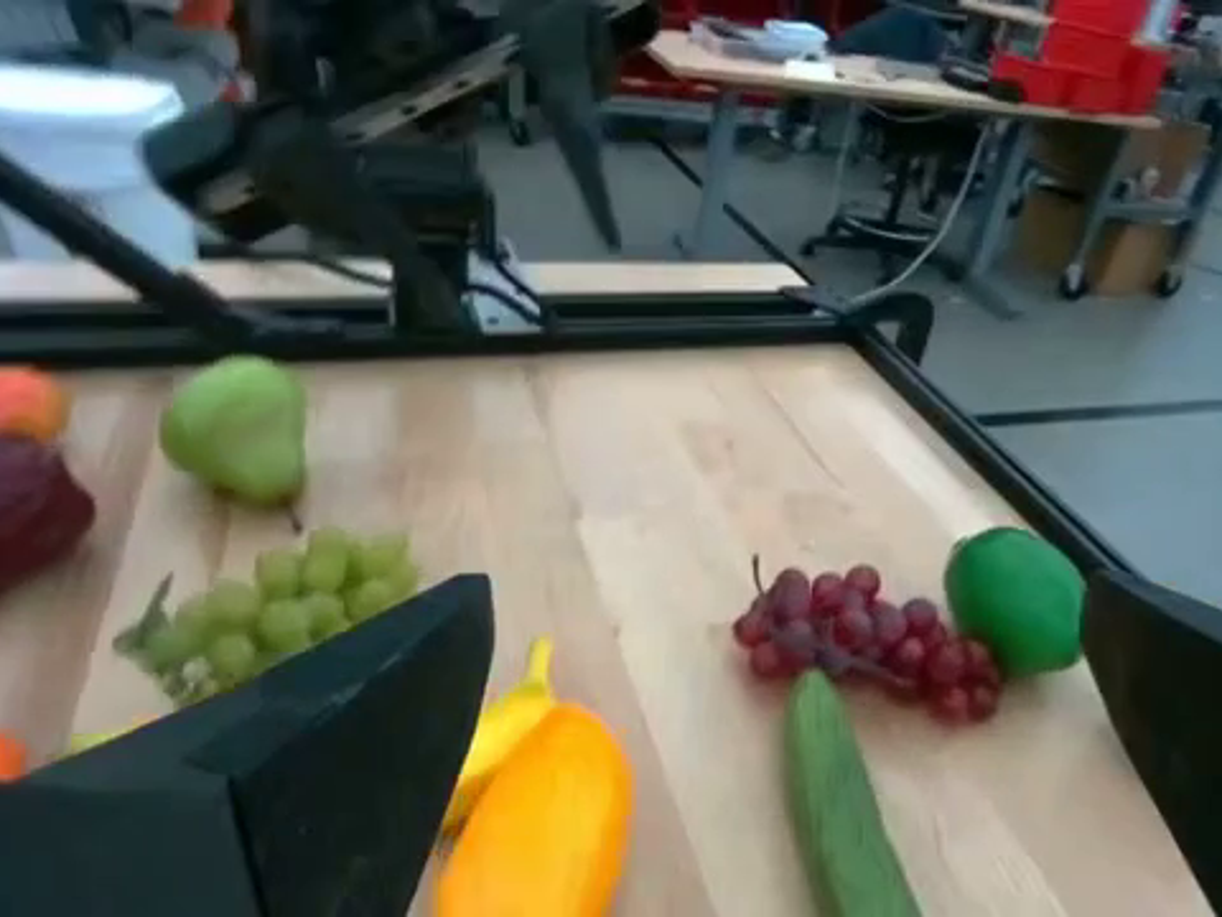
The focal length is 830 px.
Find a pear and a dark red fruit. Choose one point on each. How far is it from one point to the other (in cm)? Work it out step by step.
Pear: pixel (235, 416), depth ≈ 44.0 cm
Dark red fruit: pixel (864, 582), depth ≈ 41.6 cm
Offset across the image ≈ 34.4 cm
Depth offset = 44.0 − 41.6 = 2.4 cm
Distance = √(offset across the image² + depth offset²) = √(34.4² + 2.4²) = 34.5 cm
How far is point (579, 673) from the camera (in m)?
0.397
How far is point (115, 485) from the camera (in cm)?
46.0
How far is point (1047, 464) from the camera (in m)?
2.285
